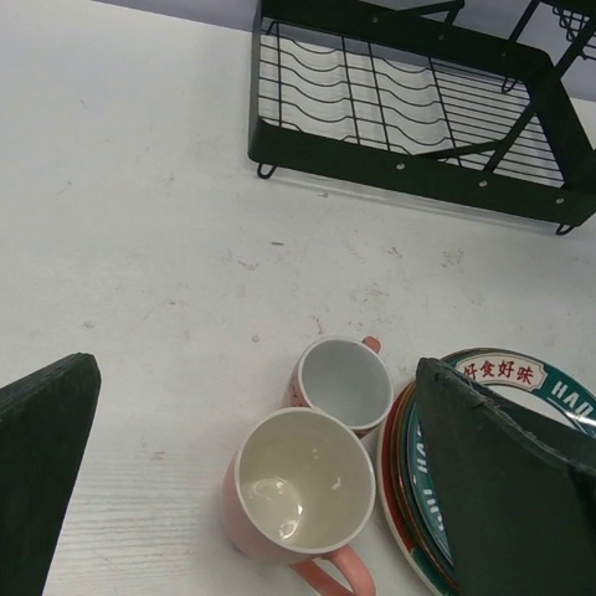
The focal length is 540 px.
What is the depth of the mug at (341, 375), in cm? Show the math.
True span ~ 6.8 cm
Opposite edges: (299, 357), (392, 398)
Span in pixels = sqrt((392 - 299)**2 + (398 - 357)**2) = 102 px
Distance = focal length * true span / span in pixels = 540 * 6.8 / 102 = 36.0 cm
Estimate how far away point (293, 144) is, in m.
0.53
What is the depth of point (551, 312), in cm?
56.5
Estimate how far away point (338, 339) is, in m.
0.37
